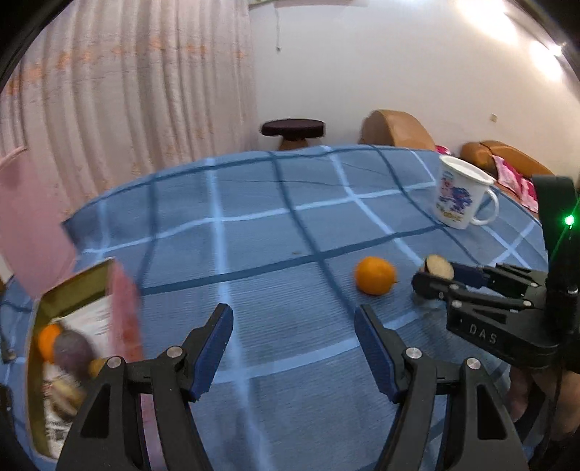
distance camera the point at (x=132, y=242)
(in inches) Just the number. 10.8
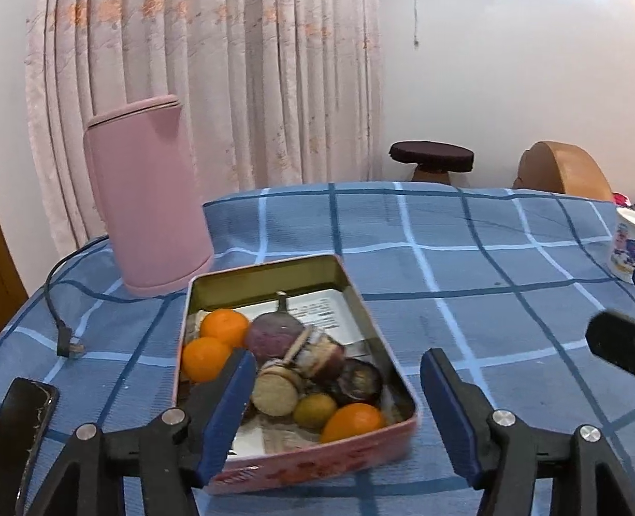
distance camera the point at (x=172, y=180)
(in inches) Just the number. 12.9
